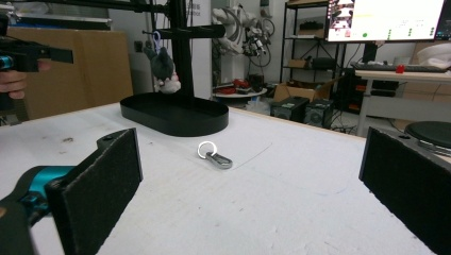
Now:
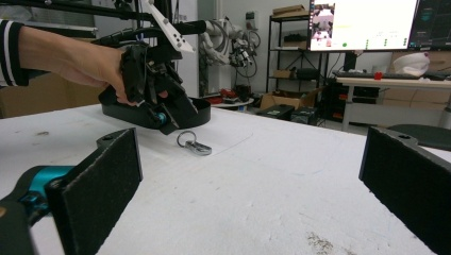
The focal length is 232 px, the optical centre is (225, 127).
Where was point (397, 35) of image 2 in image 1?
[423, 24]
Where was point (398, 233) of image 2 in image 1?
out of view
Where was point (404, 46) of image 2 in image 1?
[431, 36]
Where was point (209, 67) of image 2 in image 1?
[221, 57]
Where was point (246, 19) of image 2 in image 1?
[260, 6]
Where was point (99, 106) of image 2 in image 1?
[117, 108]
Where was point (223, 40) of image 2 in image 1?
[237, 29]
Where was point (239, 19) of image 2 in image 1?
[253, 6]
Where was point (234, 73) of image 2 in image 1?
[247, 63]
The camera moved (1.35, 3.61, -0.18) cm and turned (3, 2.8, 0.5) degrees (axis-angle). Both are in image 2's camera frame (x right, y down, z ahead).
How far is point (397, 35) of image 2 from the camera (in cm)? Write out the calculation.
Same point in image 1: (423, 24)
Lens distortion: small
With the camera's turn undone = (423, 24) rotated by (-3, -2.8, -0.5) degrees = (400, 40)
Parallax in y = 40 − 35 = 5 px, too small to triangulate
Depth ≈ 140.2 cm
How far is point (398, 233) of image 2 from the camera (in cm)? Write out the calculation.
Same point in image 1: out of view, so can't triangulate
Depth ≈ 18.2 cm
